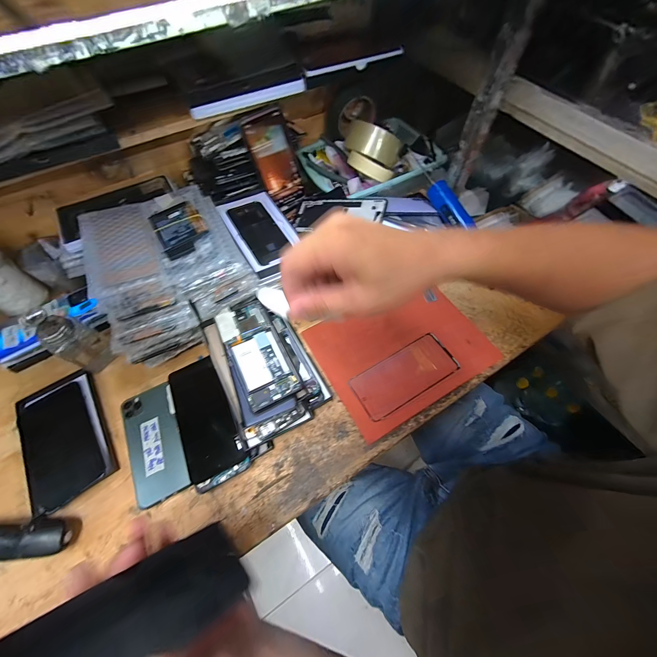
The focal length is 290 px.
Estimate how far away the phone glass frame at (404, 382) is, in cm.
44.8
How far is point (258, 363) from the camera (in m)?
0.398
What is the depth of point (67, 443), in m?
0.398
